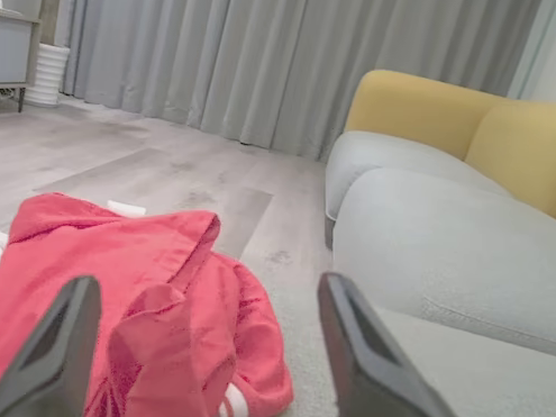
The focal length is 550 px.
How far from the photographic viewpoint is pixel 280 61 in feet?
12.185

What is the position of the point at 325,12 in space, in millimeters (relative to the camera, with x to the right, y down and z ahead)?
(287, -1236, 3635)

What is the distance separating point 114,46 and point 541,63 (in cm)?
263.6

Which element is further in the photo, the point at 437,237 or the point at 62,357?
the point at 437,237

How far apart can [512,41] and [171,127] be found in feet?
7.124

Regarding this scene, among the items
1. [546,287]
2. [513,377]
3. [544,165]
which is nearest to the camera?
[513,377]

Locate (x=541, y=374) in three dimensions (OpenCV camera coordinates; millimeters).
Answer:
(207, 132, 451)

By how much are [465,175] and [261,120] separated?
2026 mm

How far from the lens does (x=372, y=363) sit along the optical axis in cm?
8.1

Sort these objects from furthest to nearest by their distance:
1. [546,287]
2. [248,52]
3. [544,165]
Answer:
[248,52] > [544,165] > [546,287]

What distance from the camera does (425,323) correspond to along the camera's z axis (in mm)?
506

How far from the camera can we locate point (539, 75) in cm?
315.9

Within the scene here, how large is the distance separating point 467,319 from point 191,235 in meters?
0.472

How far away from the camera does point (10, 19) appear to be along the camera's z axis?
250.1 centimetres

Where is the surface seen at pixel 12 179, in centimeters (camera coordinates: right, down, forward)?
(-87.9, -10.0, 173.8)

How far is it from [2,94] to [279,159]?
1680 millimetres

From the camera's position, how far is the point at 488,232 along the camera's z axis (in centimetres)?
103.2

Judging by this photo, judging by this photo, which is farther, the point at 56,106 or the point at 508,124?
the point at 56,106

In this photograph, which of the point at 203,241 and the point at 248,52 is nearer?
the point at 203,241

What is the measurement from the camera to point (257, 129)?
12.515ft

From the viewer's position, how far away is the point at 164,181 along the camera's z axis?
2232mm

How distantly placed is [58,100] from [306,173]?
1716 mm

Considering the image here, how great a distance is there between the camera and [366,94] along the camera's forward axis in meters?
2.926
